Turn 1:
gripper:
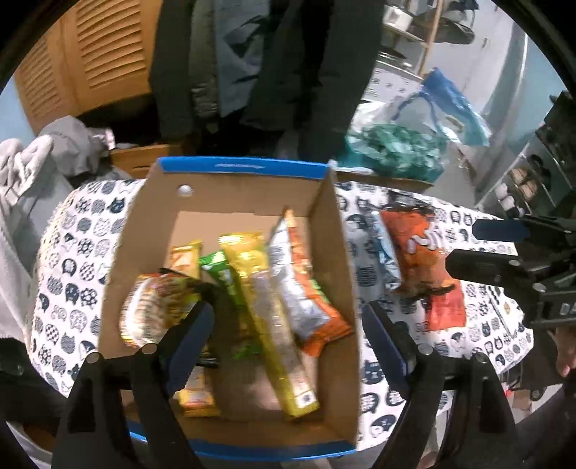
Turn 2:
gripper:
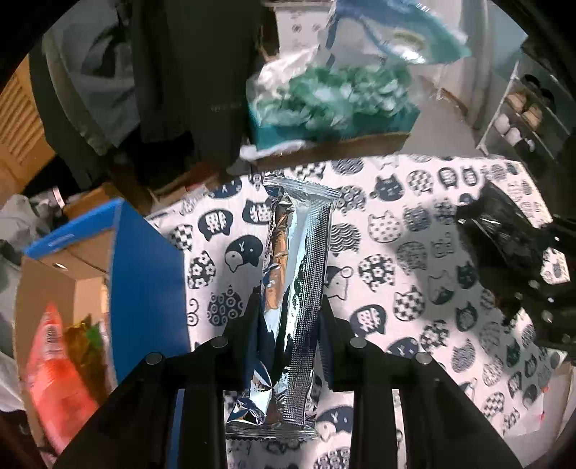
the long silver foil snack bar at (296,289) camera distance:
110 mm
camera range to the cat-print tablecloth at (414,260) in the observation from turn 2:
214 mm
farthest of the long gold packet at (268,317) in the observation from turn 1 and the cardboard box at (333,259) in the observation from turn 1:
the cardboard box
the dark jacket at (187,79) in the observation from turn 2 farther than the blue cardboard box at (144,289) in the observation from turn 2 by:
90 mm
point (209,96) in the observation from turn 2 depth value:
249 mm
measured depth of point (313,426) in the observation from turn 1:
185 mm
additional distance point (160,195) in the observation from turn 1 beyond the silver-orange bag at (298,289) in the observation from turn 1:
50 mm
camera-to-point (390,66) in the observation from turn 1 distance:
483 mm
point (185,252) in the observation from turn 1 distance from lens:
267 mm
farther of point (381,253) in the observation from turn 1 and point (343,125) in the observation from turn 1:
point (343,125) in the observation from turn 1
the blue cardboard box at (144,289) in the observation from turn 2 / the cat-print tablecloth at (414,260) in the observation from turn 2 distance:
258 mm
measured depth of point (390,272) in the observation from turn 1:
297 mm
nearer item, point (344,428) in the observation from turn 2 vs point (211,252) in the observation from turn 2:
point (344,428) in the observation from turn 2
